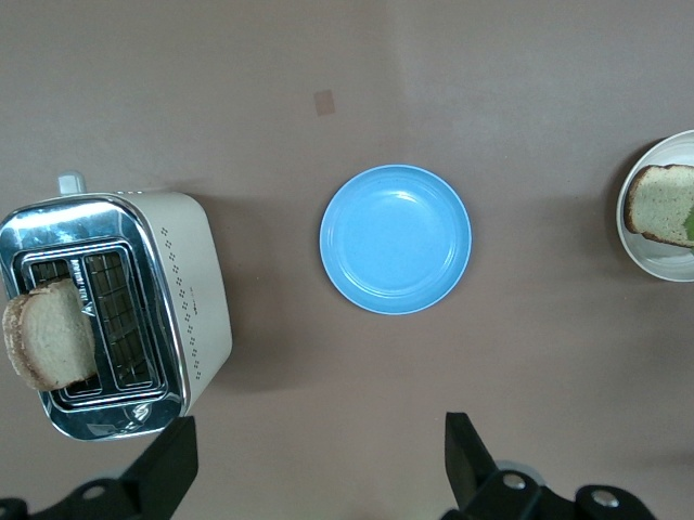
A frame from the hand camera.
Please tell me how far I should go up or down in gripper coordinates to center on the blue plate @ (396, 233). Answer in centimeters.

Go 6.8 cm up.

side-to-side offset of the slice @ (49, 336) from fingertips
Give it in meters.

About 0.269 m to the left, I think.

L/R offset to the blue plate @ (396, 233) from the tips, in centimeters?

Should be 7.1 cm to the right.

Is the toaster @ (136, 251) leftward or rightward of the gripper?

Left.

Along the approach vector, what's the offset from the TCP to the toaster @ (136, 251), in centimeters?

Approximately 23.5 cm.

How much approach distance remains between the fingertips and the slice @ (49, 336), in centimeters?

About 22.0 cm along the axis.

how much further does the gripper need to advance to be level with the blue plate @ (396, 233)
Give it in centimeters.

Something like 40.9 cm.

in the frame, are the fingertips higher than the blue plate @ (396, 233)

No.

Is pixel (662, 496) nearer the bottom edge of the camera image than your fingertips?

Yes.

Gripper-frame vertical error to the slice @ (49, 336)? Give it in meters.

It's 0.024 m down.

